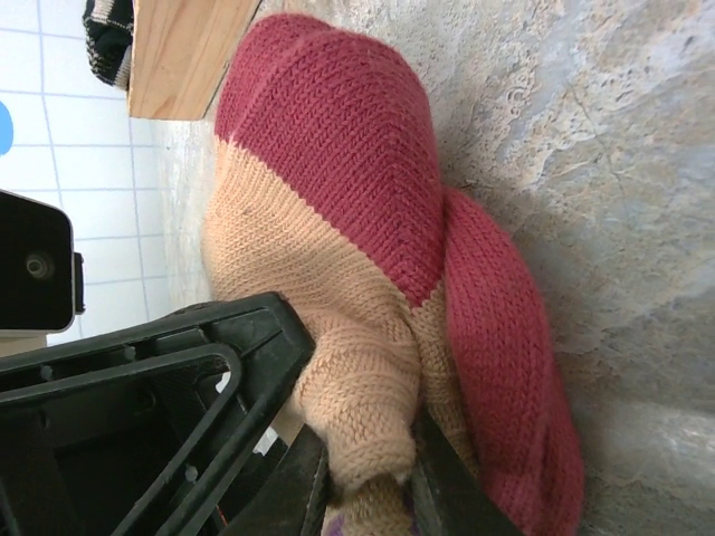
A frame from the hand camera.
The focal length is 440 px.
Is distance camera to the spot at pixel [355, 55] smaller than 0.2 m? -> yes
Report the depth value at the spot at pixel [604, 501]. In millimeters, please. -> 80 mm
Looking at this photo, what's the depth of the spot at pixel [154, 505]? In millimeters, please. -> 75 mm
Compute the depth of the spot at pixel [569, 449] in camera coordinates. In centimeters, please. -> 7.8 cm
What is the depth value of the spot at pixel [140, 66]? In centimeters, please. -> 23.9 cm
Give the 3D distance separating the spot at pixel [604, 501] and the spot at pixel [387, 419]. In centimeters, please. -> 4.6 cm
